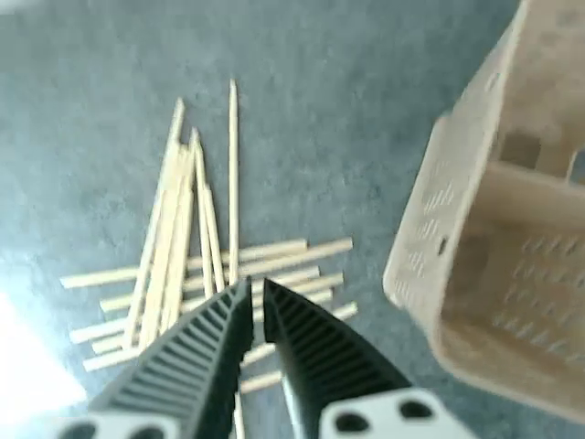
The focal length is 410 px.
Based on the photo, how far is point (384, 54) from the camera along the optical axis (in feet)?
0.999

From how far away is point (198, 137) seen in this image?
31.5cm

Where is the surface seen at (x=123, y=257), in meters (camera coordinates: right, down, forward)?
(-0.127, 0.028, 0.314)

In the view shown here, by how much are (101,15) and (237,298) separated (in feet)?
1.069

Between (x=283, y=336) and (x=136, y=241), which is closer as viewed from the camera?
(x=283, y=336)

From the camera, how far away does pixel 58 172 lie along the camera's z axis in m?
0.328

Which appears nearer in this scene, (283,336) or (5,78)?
(283,336)

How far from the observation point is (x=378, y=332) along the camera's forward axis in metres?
0.283

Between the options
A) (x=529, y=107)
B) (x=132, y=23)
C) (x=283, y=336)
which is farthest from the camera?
(x=132, y=23)

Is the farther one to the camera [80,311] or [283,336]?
[80,311]

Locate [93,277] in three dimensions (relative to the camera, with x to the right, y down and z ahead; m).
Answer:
(-0.151, 0.044, 0.315)

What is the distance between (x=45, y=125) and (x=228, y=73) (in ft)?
0.509

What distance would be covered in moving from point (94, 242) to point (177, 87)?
136mm

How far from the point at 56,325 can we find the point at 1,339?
48 millimetres

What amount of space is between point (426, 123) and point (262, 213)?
133 mm

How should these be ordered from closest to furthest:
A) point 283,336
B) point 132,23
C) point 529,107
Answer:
point 283,336 → point 529,107 → point 132,23

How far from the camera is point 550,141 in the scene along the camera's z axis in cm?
27.3

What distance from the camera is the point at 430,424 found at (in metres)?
0.070

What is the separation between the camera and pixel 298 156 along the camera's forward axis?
30.4 cm

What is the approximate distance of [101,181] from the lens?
1.059 ft

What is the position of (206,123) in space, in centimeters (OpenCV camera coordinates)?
(-6.6, -7.5, 31.7)

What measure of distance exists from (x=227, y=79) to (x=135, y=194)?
0.113m

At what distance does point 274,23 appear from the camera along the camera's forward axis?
0.319 metres
